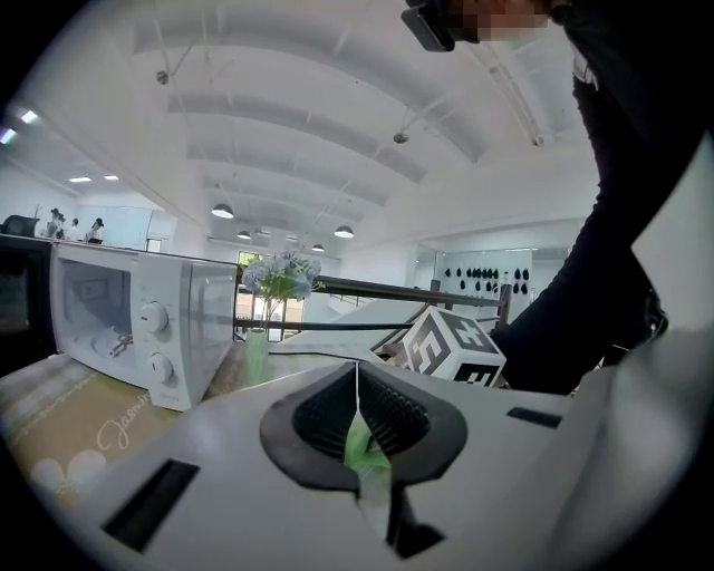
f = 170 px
> Depth to the point at (198, 319), please. Give it in feet.
0.7 ft.
> How far is the point at (507, 230) from me, looking through this camera? Give it in feet.
6.8 ft.
> Depth-wise, the point at (215, 253) or the point at (468, 360): which comes first?
The point at (468, 360).
> Tell me how far into the scene the point at (287, 131) sits, measured from the camera. Give it in feet.
7.4 ft.
